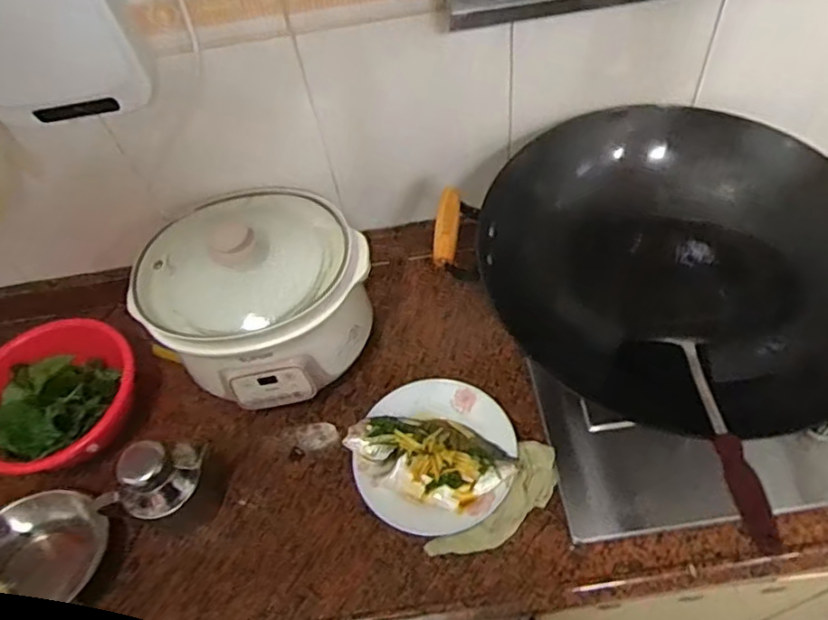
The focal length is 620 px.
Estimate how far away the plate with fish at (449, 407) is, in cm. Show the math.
Opposite edges: (351, 454), (516, 453)
Real span ≈ 20.7 cm
Span in the image = sqrt((516 - 351)^2 + (454 - 453)^2) = 165 px
Depth = focal length * real span / span in the image = 620 * 20.7 / 165 = 77.8 cm
